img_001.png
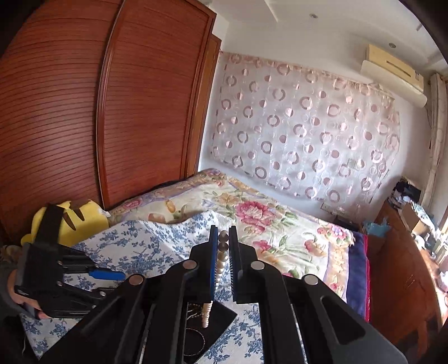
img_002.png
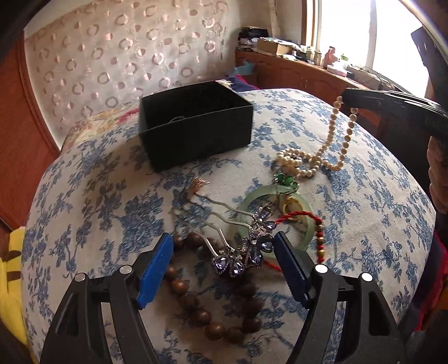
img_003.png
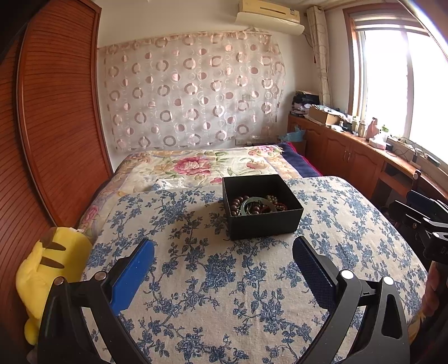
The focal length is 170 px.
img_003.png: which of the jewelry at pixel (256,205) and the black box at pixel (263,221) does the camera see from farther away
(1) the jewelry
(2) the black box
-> 1
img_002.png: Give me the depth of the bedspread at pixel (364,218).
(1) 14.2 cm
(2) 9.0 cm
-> 1
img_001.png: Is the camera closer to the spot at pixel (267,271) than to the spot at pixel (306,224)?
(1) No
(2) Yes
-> 2
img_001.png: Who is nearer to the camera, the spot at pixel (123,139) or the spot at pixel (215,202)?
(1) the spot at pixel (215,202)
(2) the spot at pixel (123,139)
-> 2
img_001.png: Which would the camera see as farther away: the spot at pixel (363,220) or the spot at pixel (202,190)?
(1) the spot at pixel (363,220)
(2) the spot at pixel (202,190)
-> 1
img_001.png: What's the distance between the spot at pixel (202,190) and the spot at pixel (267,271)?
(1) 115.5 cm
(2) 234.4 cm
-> 1
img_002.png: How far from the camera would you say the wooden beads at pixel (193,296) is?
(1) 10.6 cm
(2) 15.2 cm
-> 1
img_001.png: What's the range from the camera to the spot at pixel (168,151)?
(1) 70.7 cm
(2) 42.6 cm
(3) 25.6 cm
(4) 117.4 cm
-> 4
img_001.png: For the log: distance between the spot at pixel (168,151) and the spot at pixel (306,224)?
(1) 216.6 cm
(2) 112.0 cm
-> 2
